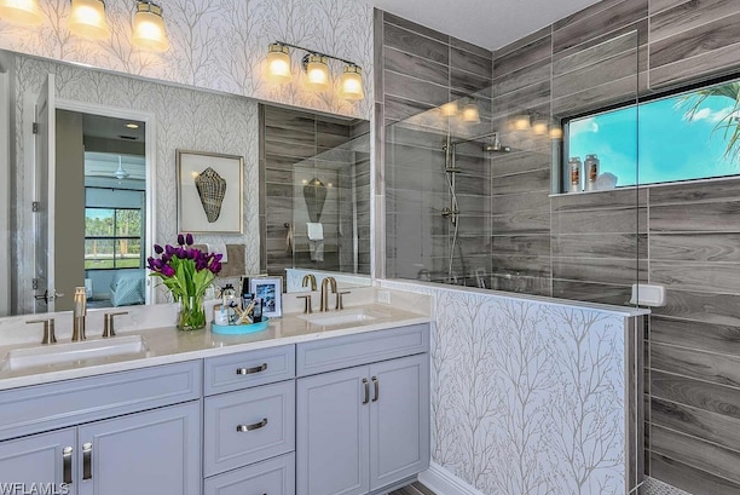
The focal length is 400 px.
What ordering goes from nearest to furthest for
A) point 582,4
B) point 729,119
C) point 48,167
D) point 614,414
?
point 614,414
point 48,167
point 729,119
point 582,4

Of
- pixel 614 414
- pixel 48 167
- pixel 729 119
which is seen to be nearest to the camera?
pixel 614 414

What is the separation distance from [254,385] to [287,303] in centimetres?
70

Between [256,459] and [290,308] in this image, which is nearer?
[256,459]

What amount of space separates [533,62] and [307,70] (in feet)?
5.07

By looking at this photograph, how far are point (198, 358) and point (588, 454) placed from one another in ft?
4.87

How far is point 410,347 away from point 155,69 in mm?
1835

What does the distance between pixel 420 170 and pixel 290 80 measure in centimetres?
94

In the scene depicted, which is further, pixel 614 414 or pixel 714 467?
pixel 714 467

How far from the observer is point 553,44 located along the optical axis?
2651mm

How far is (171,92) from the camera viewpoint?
1.96 metres

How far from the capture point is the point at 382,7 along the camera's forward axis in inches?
101

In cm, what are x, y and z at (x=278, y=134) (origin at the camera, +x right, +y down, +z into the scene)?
(-52, -64, 228)

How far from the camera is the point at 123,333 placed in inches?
70.6

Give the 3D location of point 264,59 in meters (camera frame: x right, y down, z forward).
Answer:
(-0.58, -1.03, 2.21)

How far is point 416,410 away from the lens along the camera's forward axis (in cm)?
211

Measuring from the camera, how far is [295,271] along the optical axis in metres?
2.33

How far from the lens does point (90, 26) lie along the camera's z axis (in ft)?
5.54

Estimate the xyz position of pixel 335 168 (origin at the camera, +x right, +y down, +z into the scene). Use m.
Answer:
(-0.22, -0.49, 2.53)

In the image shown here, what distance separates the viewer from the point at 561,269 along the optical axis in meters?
1.80

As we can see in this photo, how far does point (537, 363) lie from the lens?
1658mm

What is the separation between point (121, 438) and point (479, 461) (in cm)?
150

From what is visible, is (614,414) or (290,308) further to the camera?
(290,308)
